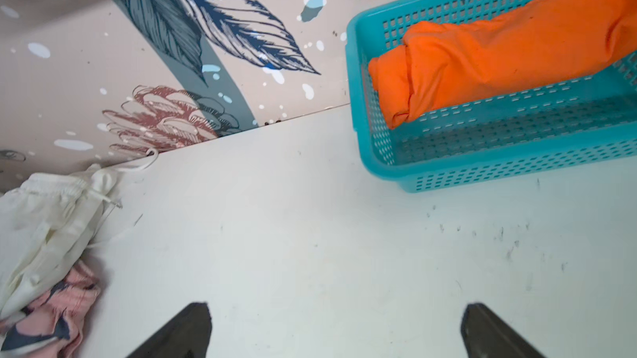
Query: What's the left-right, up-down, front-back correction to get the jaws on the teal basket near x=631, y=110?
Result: right 35.5 cm, up 0.1 cm and forward 25.1 cm
